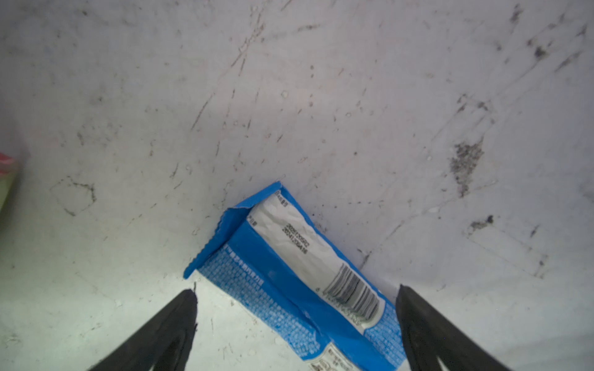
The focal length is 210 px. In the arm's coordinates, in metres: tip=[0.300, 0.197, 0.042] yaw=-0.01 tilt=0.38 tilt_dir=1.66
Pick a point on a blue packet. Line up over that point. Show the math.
Blue packet: at (289, 273)
Going straight down, the gripper lands at: (291, 287)
Offset right in the image ≈ -0.001 m
Offset up in the image ≈ 0.008 m
Image right, in the arm's axes = (cos(yaw), sin(yaw)) = (cos(-0.01), sin(-0.01)) = (1.000, -0.010)
Image up, in the arm's axes = (-sin(yaw), cos(yaw)) = (0.010, 1.000)
Move = offset right × image right + offset up × image up = -0.001 × (1.000, -0.010) + 0.008 × (0.010, 1.000) = (-0.001, 0.008) m
New position = tip + move = (0.300, 0.197) + (-0.001, 0.008) = (0.299, 0.205) m
Length of the move = √((-0.001)² + 0.008²) = 0.008 m
Lined up before the move (within 0.02 m)? 0.008 < 0.02, so yes
